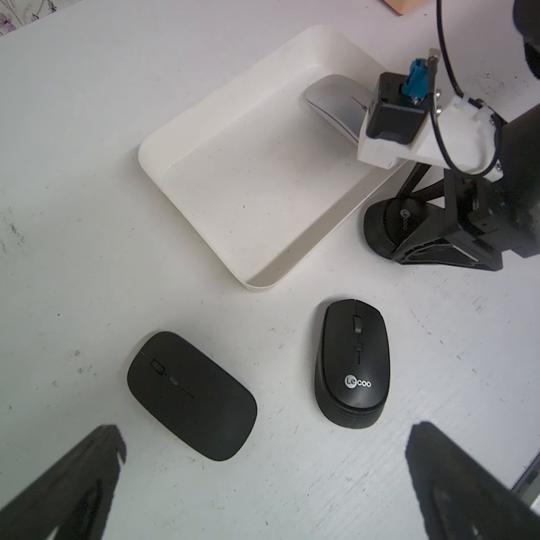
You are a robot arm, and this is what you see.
1. Current distance from fingertips to the flat mouse seen at 190,395? (in metres) Reply in plain English.
I estimate 0.165 meters.
2. how far in front of the tool tip is the loose mouse seen at 352,365, along the approach
(in metres) Reply in plain English.
The loose mouse seen at 352,365: 0.121 meters.
3. On which side, left or right, of the fingers is the loose mouse seen at 352,365? Reply in plain English.
For the loose mouse seen at 352,365, it's right.
4. Would the grey mouse seen at 337,105 remain out ahead of the end effector after it moves 0.5 meters forward?
No.
5. In the gripper frame, how far must I translate up or down so I'm aligned with the grey mouse seen at 337,105? (in metres) Reply in plain English.
Should be 0.086 meters up.
